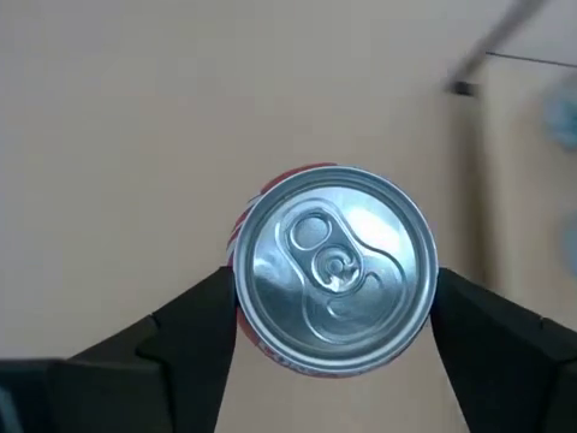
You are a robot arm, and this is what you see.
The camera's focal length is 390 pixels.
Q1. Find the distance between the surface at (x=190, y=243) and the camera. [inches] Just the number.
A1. 10.5

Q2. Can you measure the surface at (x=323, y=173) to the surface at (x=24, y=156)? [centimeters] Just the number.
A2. 25.2

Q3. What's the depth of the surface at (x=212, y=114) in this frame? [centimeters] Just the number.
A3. 29.7

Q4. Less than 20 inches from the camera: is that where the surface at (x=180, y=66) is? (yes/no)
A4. Yes

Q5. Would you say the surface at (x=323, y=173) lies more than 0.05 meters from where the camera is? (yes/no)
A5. Yes

